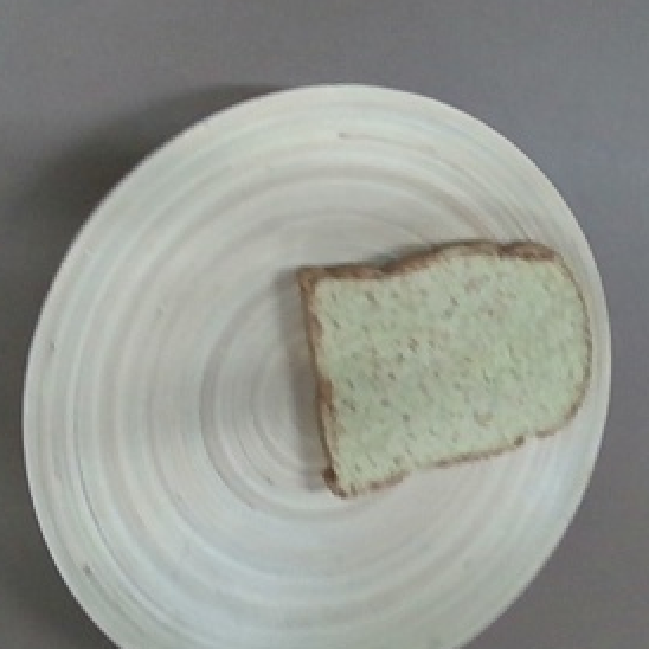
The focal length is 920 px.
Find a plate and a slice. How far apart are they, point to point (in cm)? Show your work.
Plate: pixel (200, 536), depth: about 45.1 cm
Slice: pixel (453, 351), depth: about 45.9 cm
Gap in the image plane: about 15.5 cm
Depth gap = 45.9 - 45.1 = 0.8 cm
Distance = sqrt(gap in the image plane^2 + depth gap^2) = sqrt(15.5^2 + 0.8^2) = 15.5 cm
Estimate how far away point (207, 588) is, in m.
0.451
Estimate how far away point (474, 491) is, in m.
0.501
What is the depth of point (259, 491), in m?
0.464
